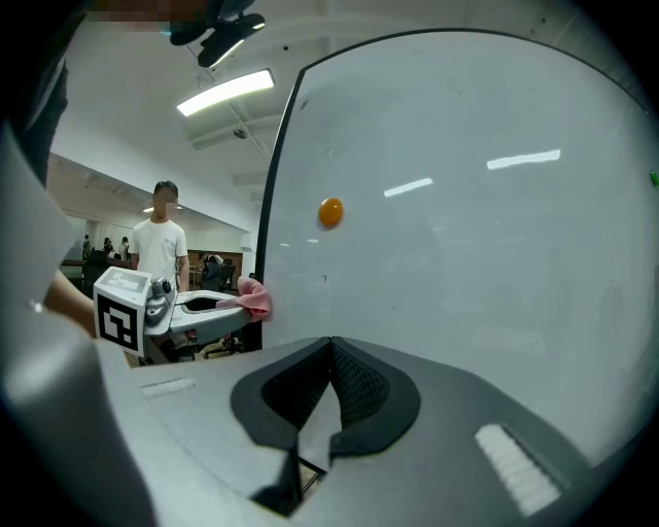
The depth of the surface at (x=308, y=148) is 7.8 inches.
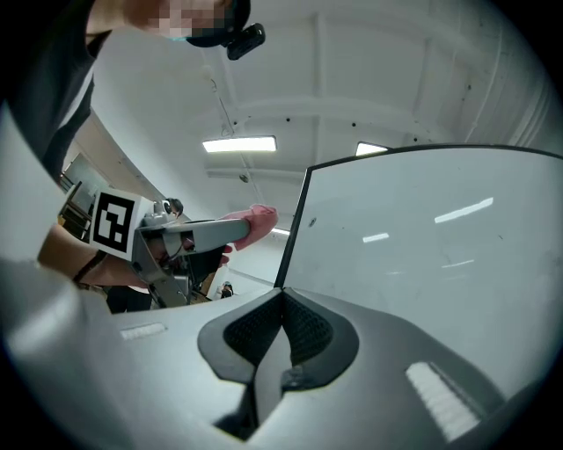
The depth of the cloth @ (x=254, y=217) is 7.0 inches.
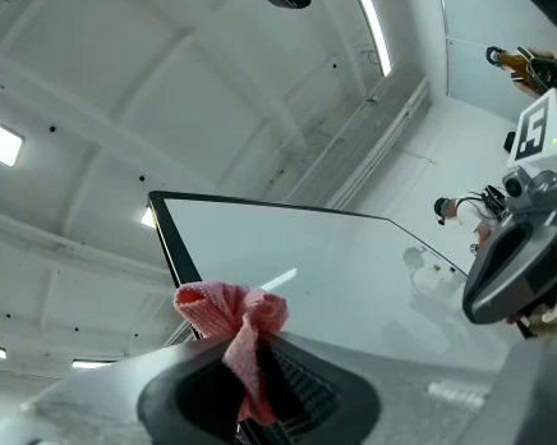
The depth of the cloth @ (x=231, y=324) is 3.9 inches.
